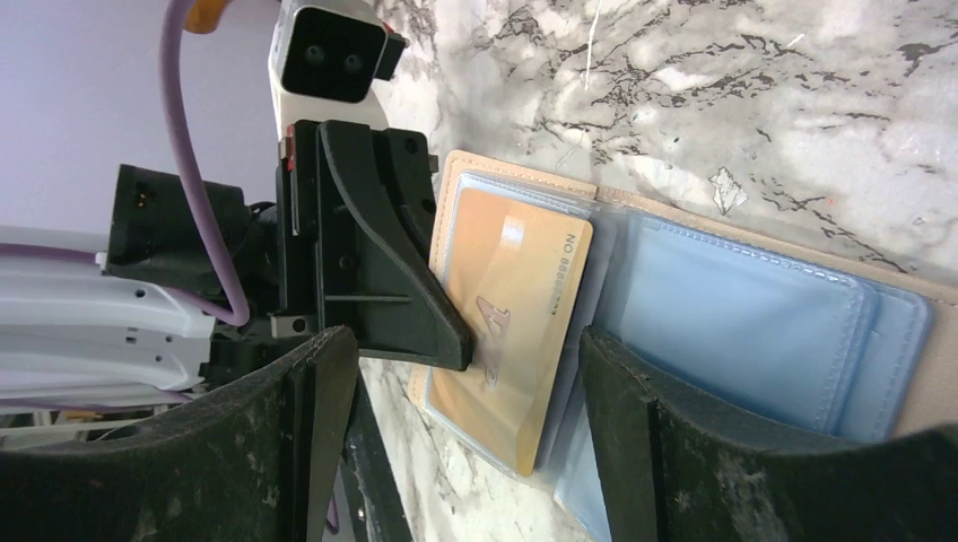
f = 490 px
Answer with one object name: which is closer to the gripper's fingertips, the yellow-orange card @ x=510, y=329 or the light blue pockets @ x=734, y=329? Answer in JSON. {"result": "yellow-orange card"}
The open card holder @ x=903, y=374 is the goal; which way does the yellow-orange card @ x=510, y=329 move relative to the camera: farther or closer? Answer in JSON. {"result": "closer"}
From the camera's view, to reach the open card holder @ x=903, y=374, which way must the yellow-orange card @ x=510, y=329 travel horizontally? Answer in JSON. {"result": "right"}
